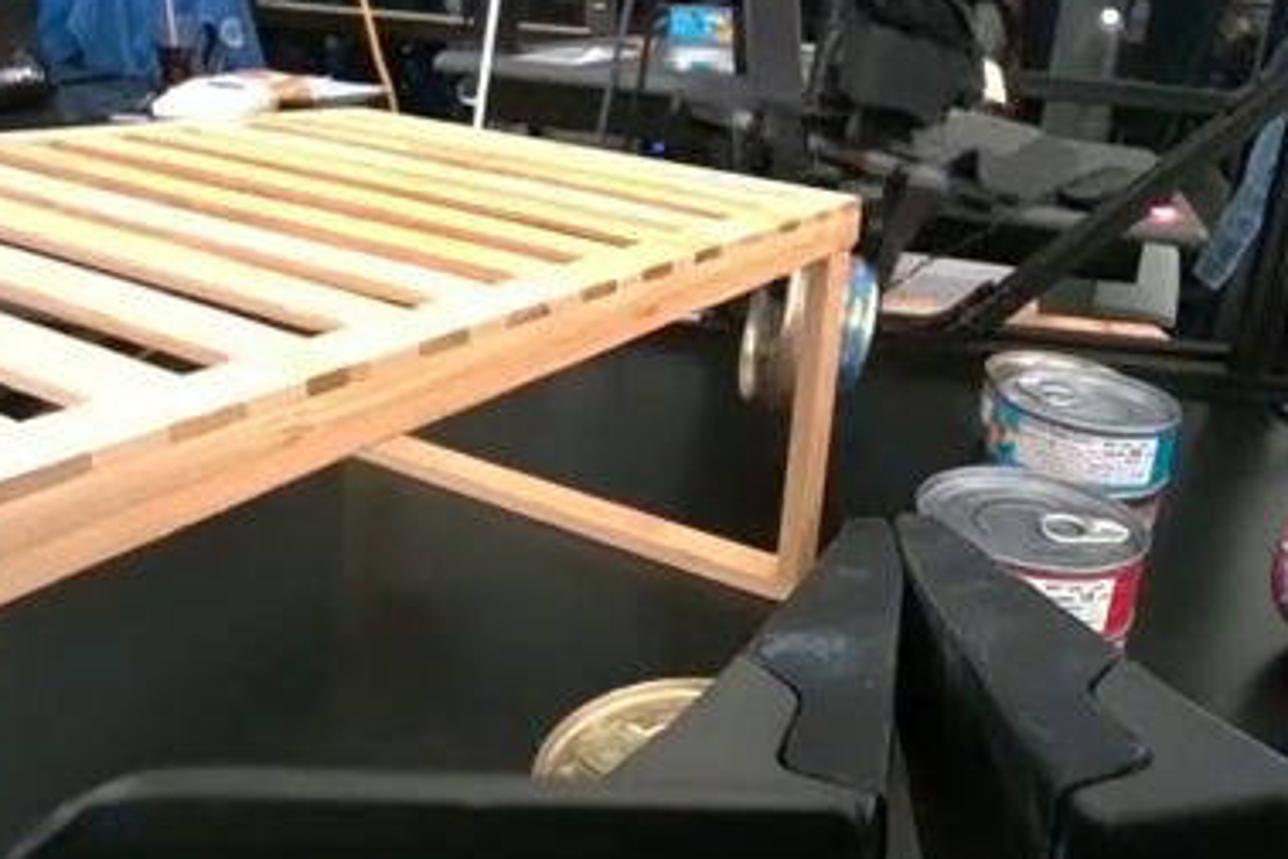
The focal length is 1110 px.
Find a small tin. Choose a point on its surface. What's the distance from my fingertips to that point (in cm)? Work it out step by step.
Where the fingertips would meet: pixel (885, 576), depth ≈ 11.0 cm
Small tin: pixel (1088, 424), depth ≈ 47.7 cm
Ahead = object depth - fingertip depth = 47.7 - 11.0 = 36.7 cm
Right of the fingertips ≈ 12.2 cm
Down from the fingertips ≈ -0.1 cm
Straight-line distance = √(ahead² + right² + down²) = √(36.7² + 12.2² + (-0.1)²) = 38.7 cm
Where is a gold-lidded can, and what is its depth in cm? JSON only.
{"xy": [594, 731], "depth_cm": 29.7}
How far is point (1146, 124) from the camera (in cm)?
218.2
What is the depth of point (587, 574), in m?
0.451
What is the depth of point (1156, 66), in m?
2.334
